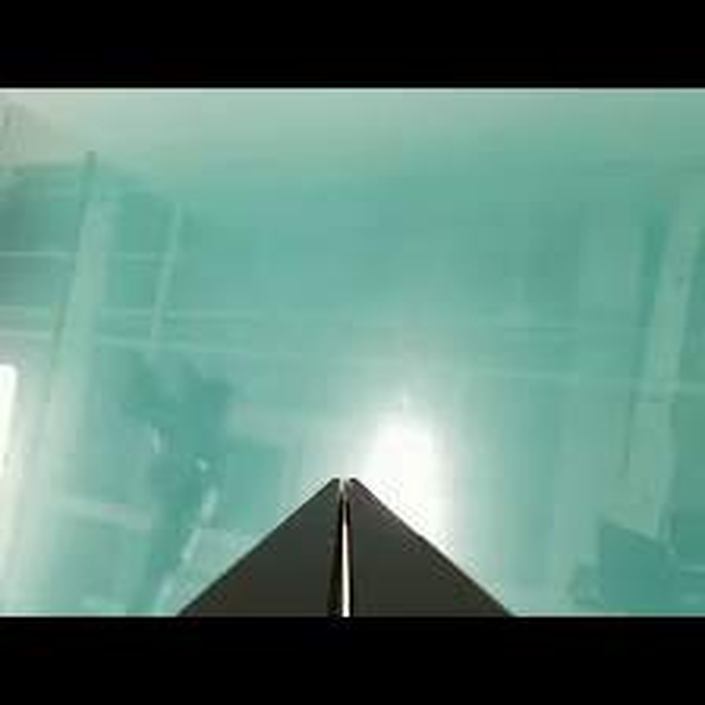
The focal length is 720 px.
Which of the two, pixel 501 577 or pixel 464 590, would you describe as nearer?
pixel 464 590

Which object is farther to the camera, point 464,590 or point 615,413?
point 615,413

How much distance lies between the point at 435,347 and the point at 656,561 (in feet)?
0.52

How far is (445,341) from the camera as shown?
41.3 cm

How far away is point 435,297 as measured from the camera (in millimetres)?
419

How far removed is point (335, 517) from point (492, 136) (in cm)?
34.0

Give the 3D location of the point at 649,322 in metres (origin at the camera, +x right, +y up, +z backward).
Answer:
(0.175, 0.035, -0.368)

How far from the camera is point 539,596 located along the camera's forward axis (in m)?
0.37

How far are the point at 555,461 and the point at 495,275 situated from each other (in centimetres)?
10.8

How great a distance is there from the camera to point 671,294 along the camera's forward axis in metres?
0.36

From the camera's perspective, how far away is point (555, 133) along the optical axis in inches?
15.82

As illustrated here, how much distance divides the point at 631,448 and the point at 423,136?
0.22m

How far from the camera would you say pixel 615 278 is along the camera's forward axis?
0.38 metres

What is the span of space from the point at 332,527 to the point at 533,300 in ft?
0.96

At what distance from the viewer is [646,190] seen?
377 mm

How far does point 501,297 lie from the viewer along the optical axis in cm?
40.2

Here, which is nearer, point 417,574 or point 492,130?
point 417,574

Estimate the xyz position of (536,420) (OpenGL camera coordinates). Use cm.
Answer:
(12.3, -1.5, -38.4)

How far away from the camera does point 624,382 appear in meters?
0.37

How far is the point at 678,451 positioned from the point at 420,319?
0.15m

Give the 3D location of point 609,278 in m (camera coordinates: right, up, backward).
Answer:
(0.159, 0.059, -0.379)
